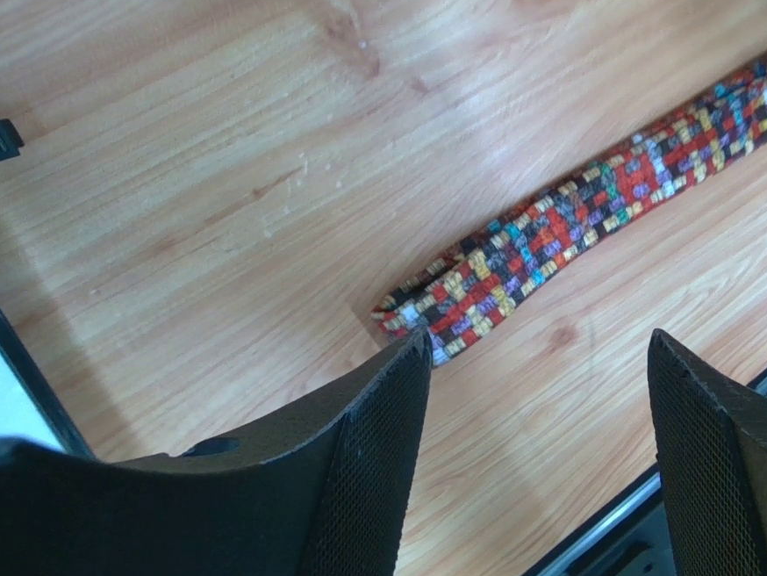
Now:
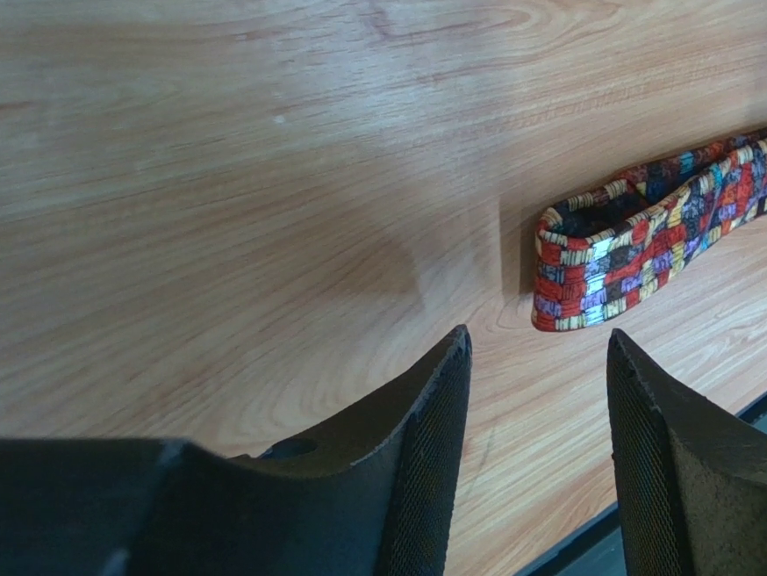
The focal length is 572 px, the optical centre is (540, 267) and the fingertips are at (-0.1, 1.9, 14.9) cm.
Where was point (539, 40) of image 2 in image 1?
[507, 64]
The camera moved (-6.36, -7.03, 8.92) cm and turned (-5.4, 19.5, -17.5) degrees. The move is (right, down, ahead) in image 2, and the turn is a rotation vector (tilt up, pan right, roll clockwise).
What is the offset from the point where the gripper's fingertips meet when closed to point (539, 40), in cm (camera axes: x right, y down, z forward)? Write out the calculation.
In image 1: (507, 64)
Lens distortion: small
Corrected for the turn = (507, 64) rotated by (5.4, -19.5, 17.5) degrees = (378, -46)
Parallax in x = 378 − 539 = -161 px
Pixels from centre = 378 − 540 = -162 px
Depth = (focal length × move right − pixels from centre × move ahead) / parallax = (572 × (-6.36) − (-162) × 8.92) / (-161) = (-3637.92 − (-1445.04)) / (-161) = -2192.88 / (-161) = 13.6 cm
Right of the camera = (x − centre x) × depth / focal length = (539 − 540) × 13.6 / 572 = 0.0 cm
Down from the camera = (y − centre y) × depth / focal length = (40 − 267) × 13.6 / 572 = -5.4 cm
From the fingertips = (right, down, depth) − fingertips = (0.0, -5.4, 13.6) − (-0.1, 1.9, 14.9) = (0.1, -7.3, -1.3) cm
If I closed now, would that point be between the fingertips? no
